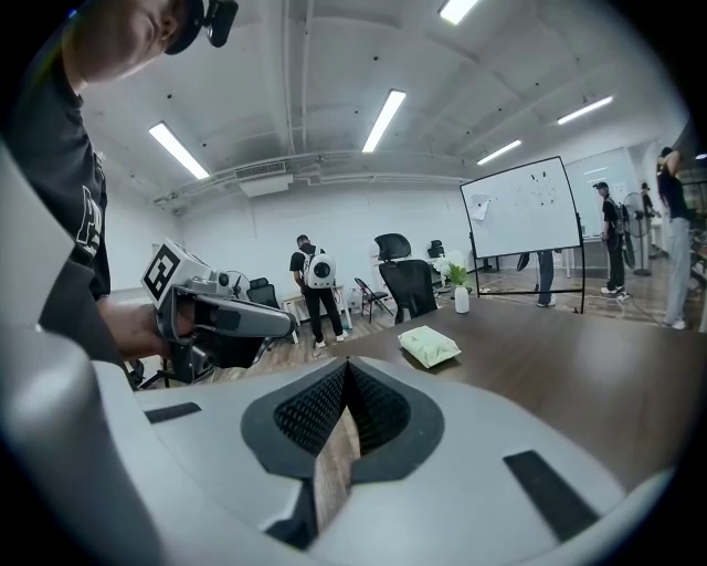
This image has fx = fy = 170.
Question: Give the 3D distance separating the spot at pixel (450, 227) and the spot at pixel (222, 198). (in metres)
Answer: 5.78 metres.

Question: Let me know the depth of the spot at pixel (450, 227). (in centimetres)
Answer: 416 centimetres.

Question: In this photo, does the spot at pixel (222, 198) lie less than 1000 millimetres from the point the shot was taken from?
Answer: No.

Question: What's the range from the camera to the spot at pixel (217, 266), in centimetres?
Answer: 299 centimetres.

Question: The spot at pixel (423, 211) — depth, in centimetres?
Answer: 396 centimetres.

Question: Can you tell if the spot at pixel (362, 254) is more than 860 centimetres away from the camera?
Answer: No.

